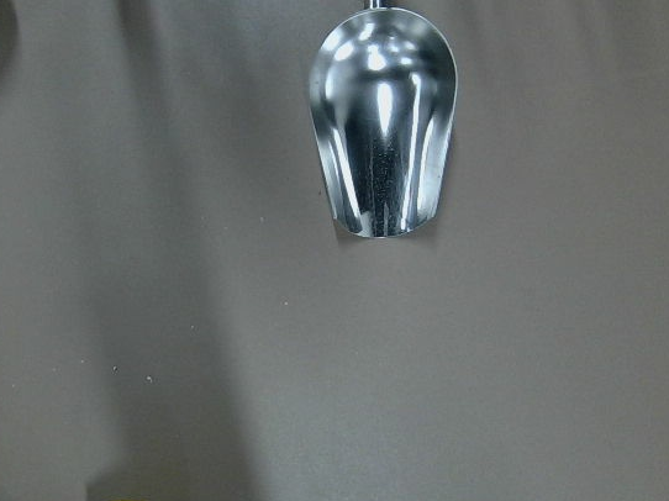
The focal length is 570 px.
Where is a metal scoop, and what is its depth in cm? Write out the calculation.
Pixel: (384, 74)
Endpoints: (311, 103), (453, 103)
Span in pixels = 453 - 311 = 142 px
Real span: about 9.3 cm
Depth = focal length * real span / span in pixels = 570 * 9.3 / 142 = 37.3 cm
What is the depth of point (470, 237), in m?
0.406
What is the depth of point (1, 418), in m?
0.422
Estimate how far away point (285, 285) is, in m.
0.413
